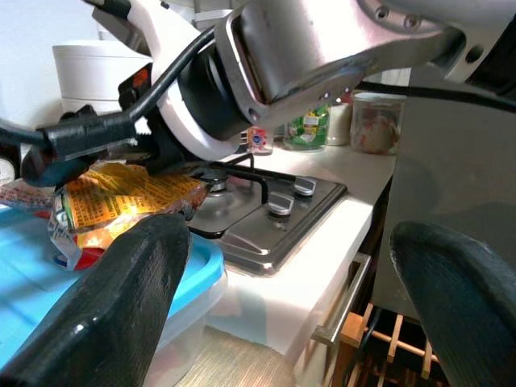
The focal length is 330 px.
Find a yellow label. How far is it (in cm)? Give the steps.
Position in the image: (114, 189)
Edges: (67, 202), (185, 176)
Apparent size = sqrt((185 - 67)^2 + (202 - 176)^2) = 121 px
Actual size: about 7.0 cm
Distance = focal length * actual size / apparent size = 330 * 7.0 / 121 = 19.1 cm
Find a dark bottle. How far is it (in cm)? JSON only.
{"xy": [6, 161], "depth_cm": 45.0}
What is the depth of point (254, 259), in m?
0.33
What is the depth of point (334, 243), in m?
0.40
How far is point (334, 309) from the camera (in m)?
0.42
